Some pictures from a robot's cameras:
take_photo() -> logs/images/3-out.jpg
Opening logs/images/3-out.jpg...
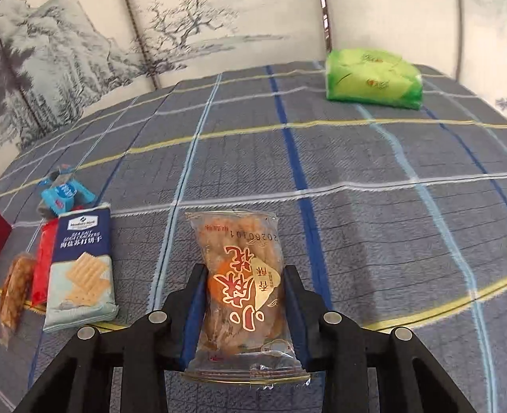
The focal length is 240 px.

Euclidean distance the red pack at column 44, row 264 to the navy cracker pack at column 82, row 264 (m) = 0.066
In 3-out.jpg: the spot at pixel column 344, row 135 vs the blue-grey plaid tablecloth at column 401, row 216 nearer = blue-grey plaid tablecloth at column 401, row 216
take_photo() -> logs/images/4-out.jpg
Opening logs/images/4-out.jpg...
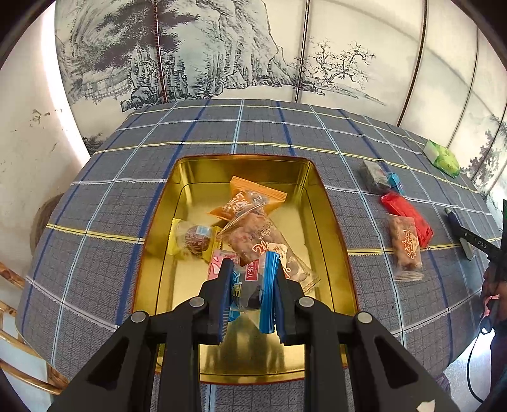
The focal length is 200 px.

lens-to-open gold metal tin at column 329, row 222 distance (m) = 0.189
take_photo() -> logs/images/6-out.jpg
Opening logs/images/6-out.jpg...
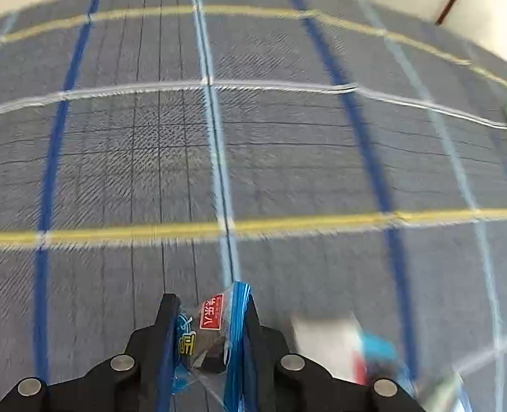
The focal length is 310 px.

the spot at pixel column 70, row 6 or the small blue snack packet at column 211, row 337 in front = small blue snack packet at column 211, row 337
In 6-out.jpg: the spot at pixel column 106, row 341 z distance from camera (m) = 0.130
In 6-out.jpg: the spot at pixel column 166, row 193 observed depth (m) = 0.167
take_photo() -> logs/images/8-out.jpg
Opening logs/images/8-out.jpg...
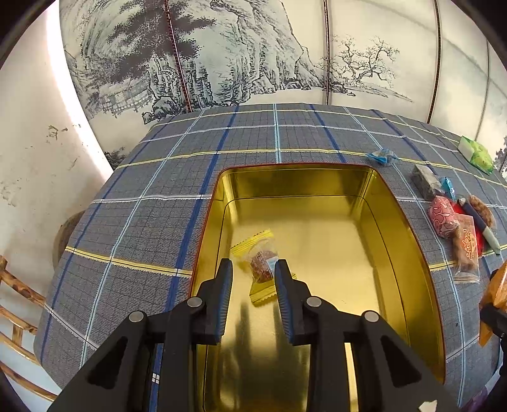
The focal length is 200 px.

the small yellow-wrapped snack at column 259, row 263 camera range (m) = 0.157
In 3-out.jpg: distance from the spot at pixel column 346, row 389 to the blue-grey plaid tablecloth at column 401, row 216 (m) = 0.142
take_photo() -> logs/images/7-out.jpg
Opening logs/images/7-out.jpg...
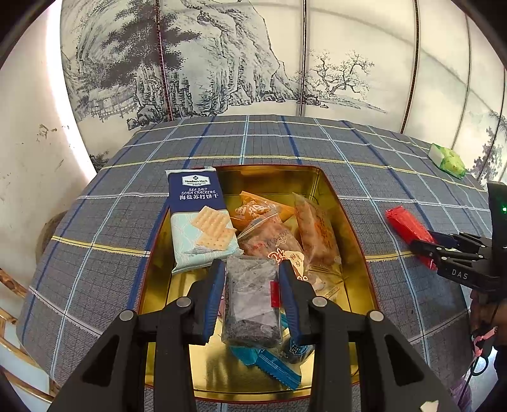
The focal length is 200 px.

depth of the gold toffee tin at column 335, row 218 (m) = 0.197
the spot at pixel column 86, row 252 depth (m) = 0.197
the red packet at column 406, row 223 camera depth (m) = 0.203
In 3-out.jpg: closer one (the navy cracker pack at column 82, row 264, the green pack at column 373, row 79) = navy cracker pack
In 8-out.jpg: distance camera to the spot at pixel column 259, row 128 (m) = 0.376
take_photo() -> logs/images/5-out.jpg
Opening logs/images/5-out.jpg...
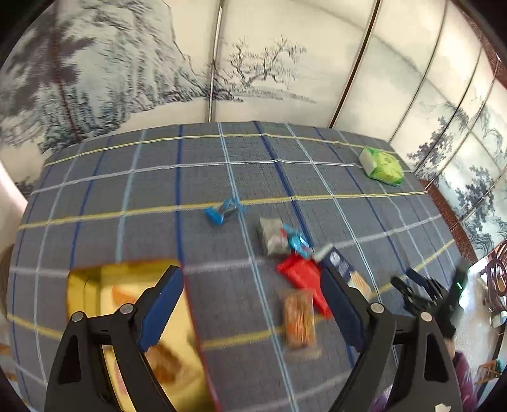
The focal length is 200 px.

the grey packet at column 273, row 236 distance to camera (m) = 0.284
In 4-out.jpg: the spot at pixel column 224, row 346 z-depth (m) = 0.147
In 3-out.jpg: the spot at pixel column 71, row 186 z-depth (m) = 0.212
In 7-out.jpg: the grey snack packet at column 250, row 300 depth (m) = 0.112
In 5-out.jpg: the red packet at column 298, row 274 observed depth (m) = 0.270
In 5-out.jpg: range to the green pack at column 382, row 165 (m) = 0.439
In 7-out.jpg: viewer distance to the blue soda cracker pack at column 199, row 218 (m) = 0.168
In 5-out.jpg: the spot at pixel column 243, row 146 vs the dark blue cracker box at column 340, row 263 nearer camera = dark blue cracker box at column 340, row 263
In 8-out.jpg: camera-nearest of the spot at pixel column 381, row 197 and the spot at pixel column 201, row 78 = spot at pixel column 381, row 197
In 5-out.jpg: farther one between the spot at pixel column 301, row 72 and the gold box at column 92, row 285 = spot at pixel column 301, row 72
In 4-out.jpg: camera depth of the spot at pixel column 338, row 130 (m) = 0.419
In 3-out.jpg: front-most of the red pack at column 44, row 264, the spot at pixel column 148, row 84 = red pack at column 44, row 264
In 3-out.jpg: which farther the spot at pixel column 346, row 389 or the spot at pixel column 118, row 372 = spot at pixel column 118, row 372
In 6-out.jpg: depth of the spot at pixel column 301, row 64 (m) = 0.233
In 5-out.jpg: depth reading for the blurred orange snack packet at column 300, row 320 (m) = 0.223
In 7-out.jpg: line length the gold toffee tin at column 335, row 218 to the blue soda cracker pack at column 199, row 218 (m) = 0.138
